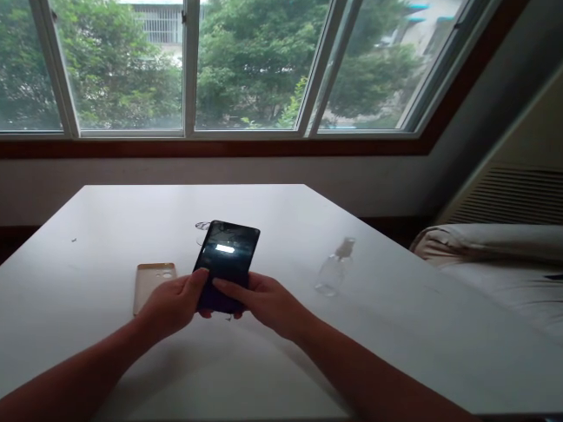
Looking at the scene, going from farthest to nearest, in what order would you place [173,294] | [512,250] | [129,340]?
[512,250], [173,294], [129,340]

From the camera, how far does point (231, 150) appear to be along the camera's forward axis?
1.845 meters

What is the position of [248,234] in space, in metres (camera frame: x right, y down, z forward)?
(-0.045, 0.044, 0.395)

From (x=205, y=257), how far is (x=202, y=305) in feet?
0.276

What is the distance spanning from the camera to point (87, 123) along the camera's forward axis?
17.165 ft

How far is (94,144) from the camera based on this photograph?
1.501 m

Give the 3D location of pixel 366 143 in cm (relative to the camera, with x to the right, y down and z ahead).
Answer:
(51.3, -57.8, 227.3)

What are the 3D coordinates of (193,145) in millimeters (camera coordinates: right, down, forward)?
(-538, -552, 1714)

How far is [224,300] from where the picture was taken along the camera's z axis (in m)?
0.345

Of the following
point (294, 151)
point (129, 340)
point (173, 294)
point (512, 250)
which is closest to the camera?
point (129, 340)

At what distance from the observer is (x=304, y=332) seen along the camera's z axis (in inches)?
12.58

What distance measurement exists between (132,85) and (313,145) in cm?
666.2

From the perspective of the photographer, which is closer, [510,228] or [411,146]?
[510,228]

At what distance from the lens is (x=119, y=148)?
156.6cm

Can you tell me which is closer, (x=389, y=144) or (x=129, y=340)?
(x=129, y=340)

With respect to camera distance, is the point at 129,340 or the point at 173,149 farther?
the point at 173,149

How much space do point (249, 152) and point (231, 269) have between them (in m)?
1.685

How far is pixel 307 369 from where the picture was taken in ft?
1.181

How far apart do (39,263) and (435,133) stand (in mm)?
2571

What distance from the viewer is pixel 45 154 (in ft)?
4.644

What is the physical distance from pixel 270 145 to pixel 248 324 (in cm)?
170.7

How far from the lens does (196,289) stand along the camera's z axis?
1.054ft

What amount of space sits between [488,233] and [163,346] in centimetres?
164.1
